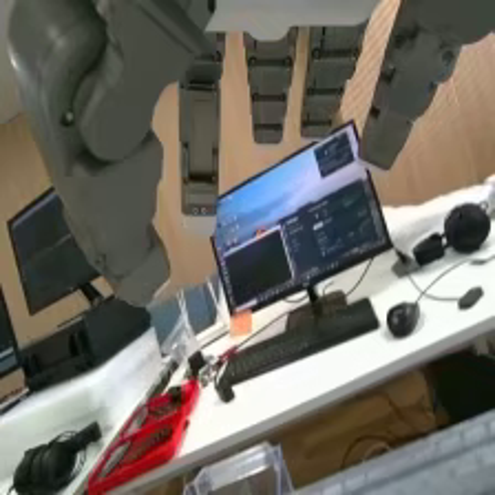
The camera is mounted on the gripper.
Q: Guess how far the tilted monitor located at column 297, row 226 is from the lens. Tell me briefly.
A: 97.5 centimeters or so.
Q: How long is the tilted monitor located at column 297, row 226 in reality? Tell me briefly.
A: Around 52.7 centimeters, longest side.
